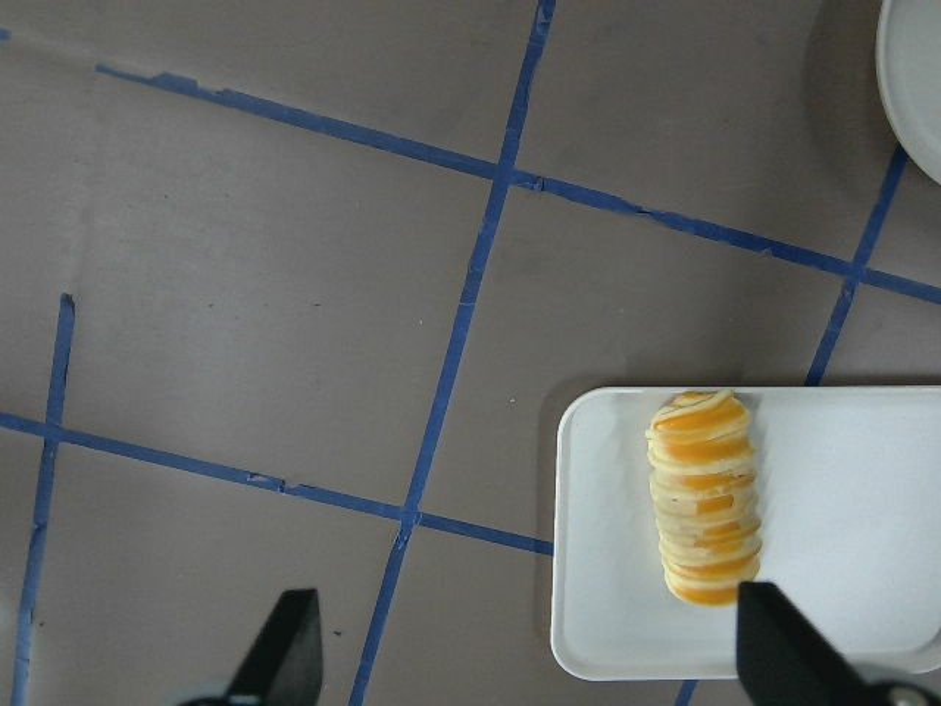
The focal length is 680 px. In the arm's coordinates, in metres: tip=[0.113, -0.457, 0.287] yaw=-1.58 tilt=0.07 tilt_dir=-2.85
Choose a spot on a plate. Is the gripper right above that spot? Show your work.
Plate: at (847, 481)
Spot straight below the gripper: (482, 361)
Error right in the picture ~ 0.249 m
Error up in the picture ~ -0.091 m
Picture right, in the arm's axes = (cos(yaw), sin(yaw)) = (cos(-1.58), sin(-1.58)) = (-0.009, -1.000)
Picture up, in the arm's axes = (-sin(yaw), cos(yaw)) = (1.000, -0.009)
Move = error right * picture right + error up * picture up = 0.249 * (-0.009, -1.000) + (-0.091) * (1.000, -0.009) = (-0.093, -0.248) m
Goal = tip + move = (0.113, -0.457) + (-0.093, -0.248) = (0.020, -0.705) m
Distance to move = sqrt((-0.093)**2 + (-0.248)**2) = 0.265 m
Lined up (within 0.02 m)? 0.265 >= 0.02, so no
